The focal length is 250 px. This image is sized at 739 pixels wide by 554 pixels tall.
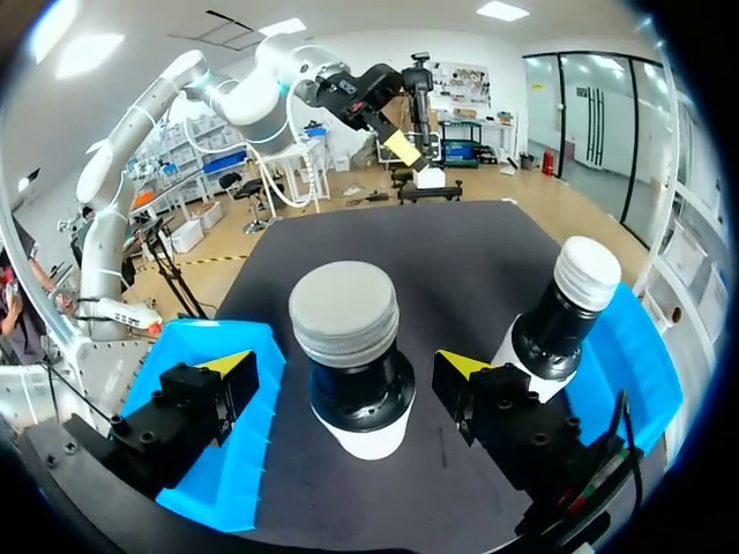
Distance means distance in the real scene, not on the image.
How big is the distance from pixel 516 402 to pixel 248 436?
209 millimetres

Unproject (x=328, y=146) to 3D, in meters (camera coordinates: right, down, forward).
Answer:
(-0.461, -2.077, 3.696)

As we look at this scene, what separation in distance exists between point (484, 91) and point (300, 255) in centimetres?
462.3

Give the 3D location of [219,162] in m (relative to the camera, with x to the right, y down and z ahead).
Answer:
(-2.329, -1.853, 3.420)

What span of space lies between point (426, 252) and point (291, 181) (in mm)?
2610

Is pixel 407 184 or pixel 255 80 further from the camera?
pixel 407 184

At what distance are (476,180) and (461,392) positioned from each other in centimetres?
335.4

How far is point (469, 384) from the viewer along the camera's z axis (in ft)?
0.23

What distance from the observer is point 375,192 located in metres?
2.76

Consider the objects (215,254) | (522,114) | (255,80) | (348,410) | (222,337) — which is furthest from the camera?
(522,114)

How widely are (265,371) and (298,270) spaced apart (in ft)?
0.78

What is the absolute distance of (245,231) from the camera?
2380 millimetres

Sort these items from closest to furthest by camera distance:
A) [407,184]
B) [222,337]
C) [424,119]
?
[222,337], [424,119], [407,184]

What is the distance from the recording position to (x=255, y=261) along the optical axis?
1.582ft

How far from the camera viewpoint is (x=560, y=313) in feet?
0.30

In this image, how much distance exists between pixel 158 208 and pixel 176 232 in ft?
8.85

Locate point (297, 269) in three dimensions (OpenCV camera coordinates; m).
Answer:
(-0.107, -0.001, 0.437)

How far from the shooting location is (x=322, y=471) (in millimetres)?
173

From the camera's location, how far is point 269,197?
6.659 ft

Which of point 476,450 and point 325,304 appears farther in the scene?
point 476,450

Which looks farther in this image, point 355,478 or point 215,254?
point 215,254

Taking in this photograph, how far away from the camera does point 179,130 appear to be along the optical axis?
3.03 m

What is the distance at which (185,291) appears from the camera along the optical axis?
116.3 centimetres
